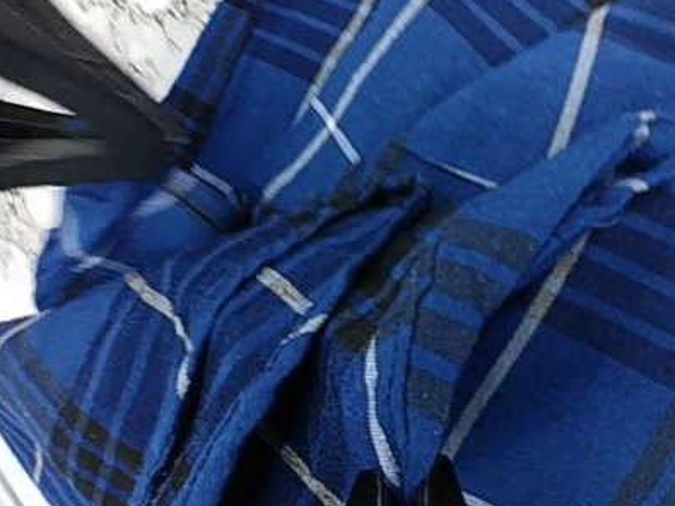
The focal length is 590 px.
Between the point at (245, 269) and the point at (646, 472), the greater distance from the camera belongs to the point at (245, 269).
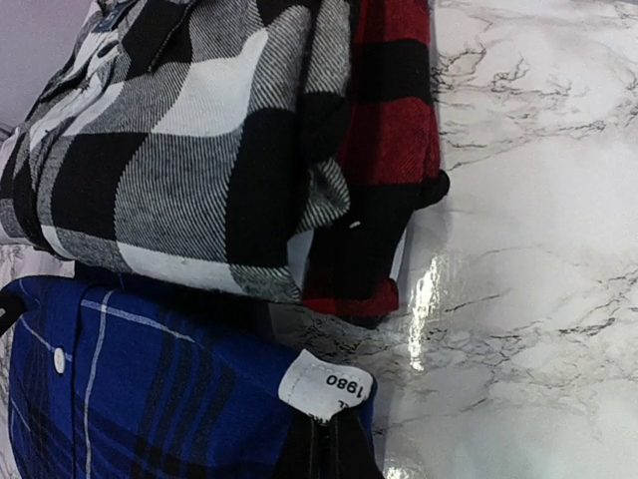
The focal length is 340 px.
Between the point at (74, 386) and the point at (334, 173), the greater distance from the camera belongs to the point at (74, 386).
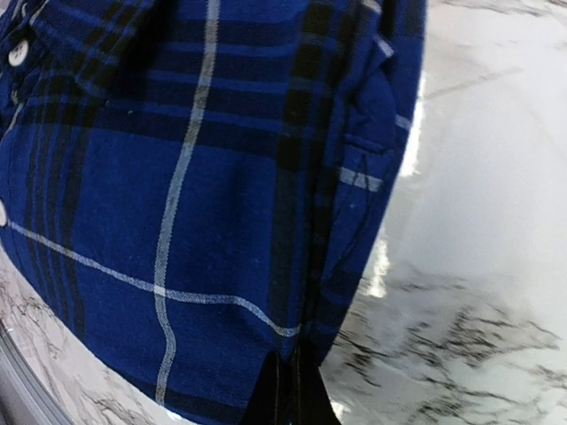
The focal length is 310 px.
Between the point at (138, 400) and the point at (159, 214), the greater distance from the camera belongs to the point at (138, 400).
